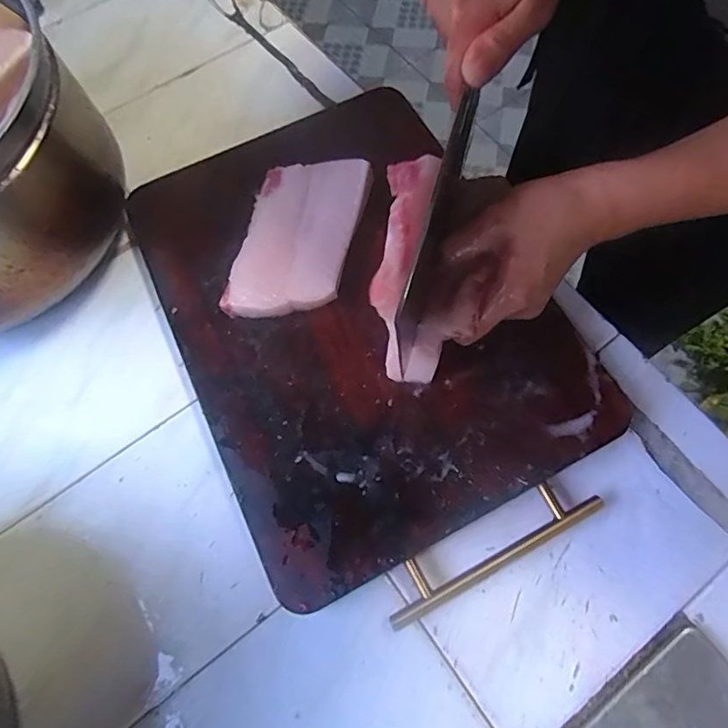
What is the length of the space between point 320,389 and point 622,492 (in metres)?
0.214

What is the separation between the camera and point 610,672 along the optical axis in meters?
0.299

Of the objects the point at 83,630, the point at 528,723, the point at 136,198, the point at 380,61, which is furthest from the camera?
the point at 380,61

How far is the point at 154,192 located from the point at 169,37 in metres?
0.210

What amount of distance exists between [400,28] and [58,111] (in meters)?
1.462

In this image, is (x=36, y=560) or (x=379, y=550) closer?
(x=379, y=550)

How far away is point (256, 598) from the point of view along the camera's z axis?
13.05 inches

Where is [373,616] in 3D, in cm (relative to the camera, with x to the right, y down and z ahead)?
(0.7, 15.6, 32.4)

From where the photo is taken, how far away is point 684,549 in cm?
31.8

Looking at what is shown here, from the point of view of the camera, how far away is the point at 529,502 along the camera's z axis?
1.077 feet

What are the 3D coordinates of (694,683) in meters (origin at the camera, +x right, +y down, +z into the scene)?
(0.191, 0.183, 0.288)

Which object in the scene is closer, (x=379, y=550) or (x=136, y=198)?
(x=379, y=550)

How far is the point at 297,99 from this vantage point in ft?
1.550

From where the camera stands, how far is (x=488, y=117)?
1376 millimetres

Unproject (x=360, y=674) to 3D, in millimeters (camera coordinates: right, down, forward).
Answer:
(-1, 187, 316)

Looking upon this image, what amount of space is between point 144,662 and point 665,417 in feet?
1.230

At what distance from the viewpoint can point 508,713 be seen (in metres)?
0.298

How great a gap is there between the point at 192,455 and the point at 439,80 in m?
1.362

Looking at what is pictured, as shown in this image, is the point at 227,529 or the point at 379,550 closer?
the point at 379,550

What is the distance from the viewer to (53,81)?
32.7cm

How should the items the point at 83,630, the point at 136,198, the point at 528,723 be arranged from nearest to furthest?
the point at 528,723
the point at 83,630
the point at 136,198

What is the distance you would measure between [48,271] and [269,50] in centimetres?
30.9

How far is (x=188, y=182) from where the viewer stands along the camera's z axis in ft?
1.386
